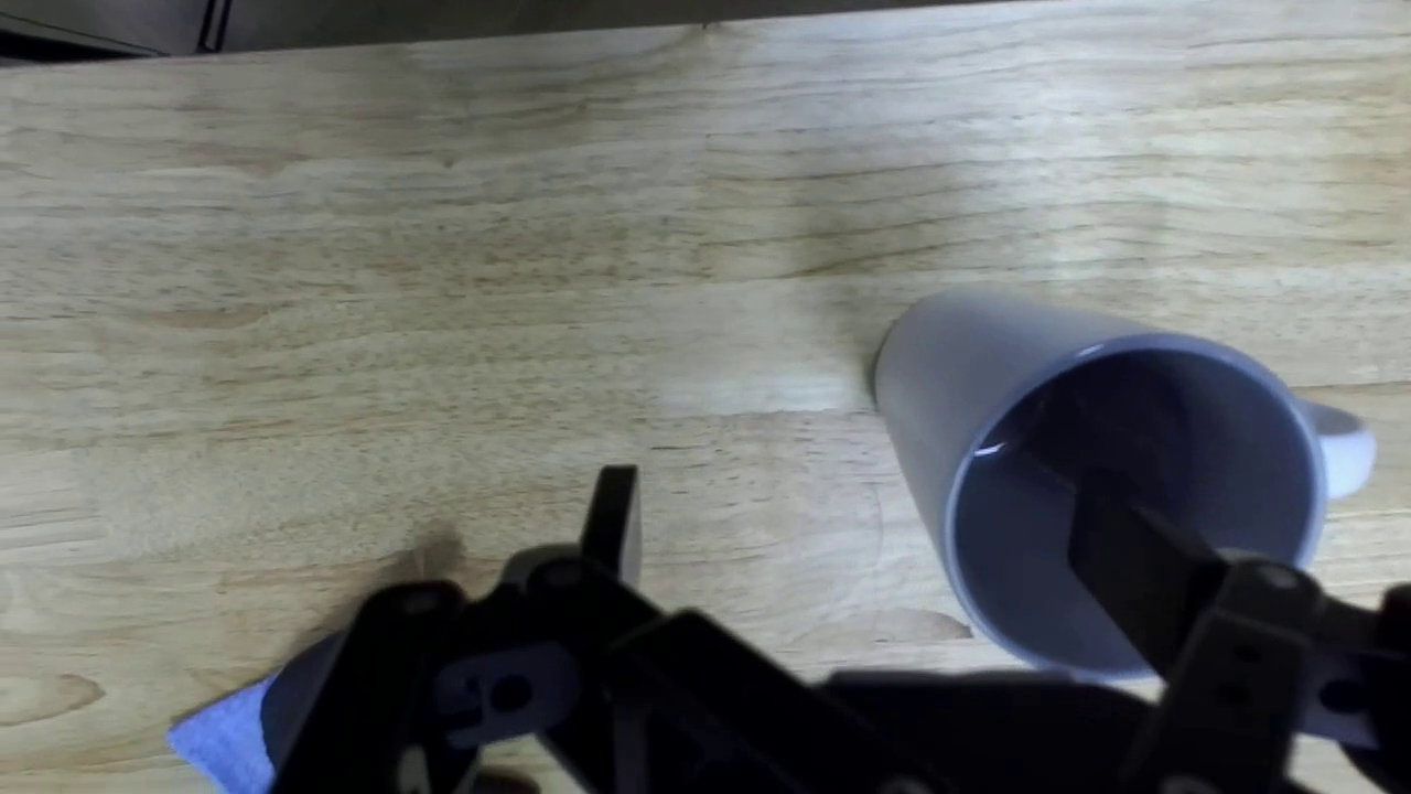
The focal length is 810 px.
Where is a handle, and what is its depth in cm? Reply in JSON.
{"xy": [1348, 457], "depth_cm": 20.1}
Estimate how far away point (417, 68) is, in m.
0.276
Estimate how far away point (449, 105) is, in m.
0.279
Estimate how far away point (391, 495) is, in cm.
32.1
